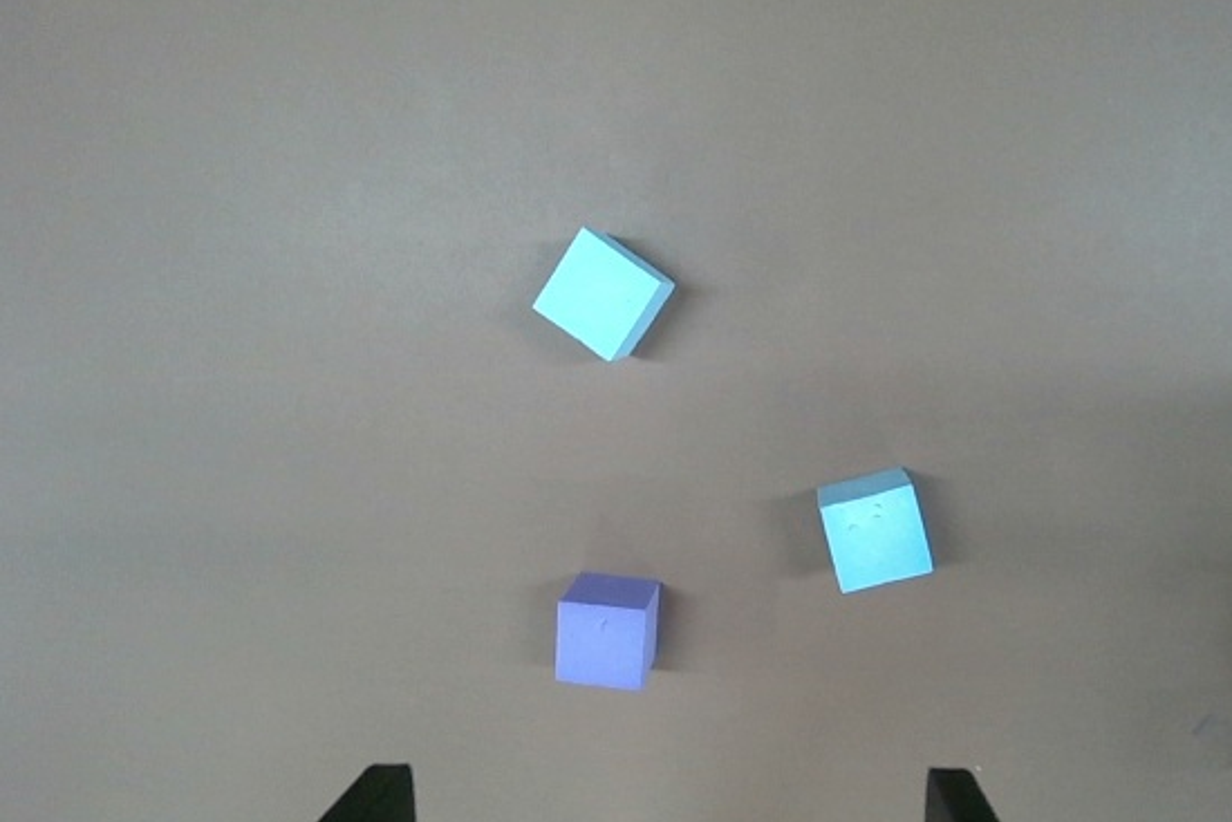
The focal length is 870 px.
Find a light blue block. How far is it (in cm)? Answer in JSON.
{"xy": [605, 296], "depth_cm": 53.6}
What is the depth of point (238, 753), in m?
0.701
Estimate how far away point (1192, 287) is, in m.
0.561
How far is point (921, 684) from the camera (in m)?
0.638
